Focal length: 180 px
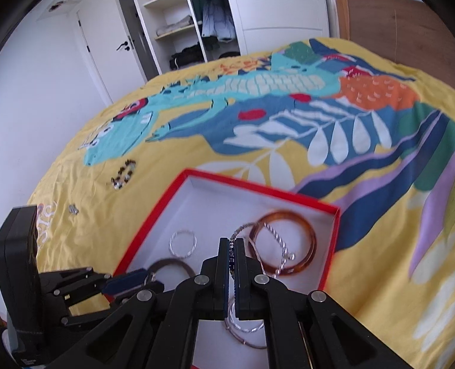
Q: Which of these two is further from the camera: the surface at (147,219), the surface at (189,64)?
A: the surface at (189,64)
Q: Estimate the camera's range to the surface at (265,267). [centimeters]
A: 17.1cm
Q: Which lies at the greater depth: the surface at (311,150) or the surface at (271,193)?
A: the surface at (311,150)
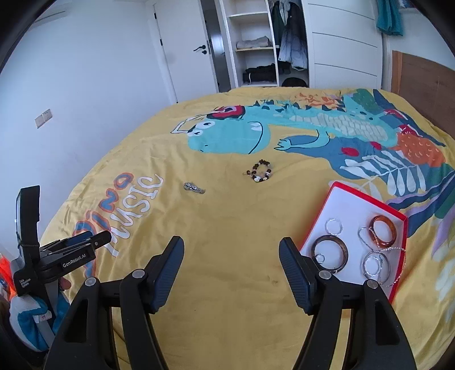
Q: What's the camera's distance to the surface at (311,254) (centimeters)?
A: 27.9cm
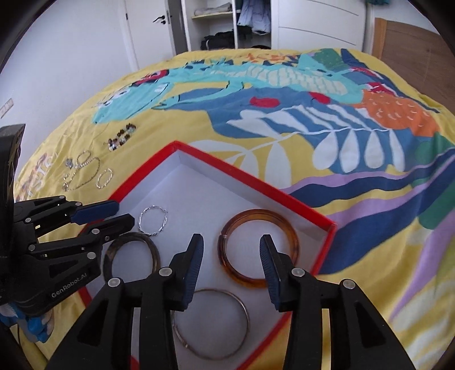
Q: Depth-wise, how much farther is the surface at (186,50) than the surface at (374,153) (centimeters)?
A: 116.3cm
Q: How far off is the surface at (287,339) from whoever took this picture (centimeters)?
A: 10.3cm
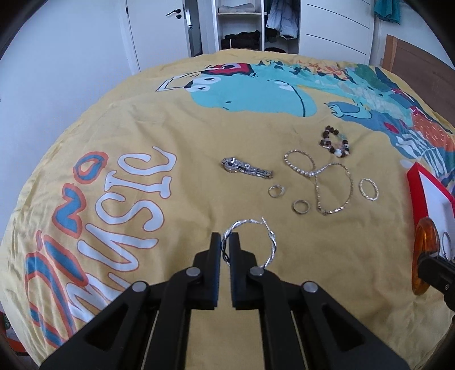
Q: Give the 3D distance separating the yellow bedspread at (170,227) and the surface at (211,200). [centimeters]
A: 5.9cm
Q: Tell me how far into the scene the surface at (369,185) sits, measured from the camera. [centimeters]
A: 20.9cm
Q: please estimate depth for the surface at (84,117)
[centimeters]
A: 46.9cm
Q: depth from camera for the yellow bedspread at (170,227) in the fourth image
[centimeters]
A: 18.8cm
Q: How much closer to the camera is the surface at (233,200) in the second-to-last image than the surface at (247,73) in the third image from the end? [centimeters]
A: 124.5cm
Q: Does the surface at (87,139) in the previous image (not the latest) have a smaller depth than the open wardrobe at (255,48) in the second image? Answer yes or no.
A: yes
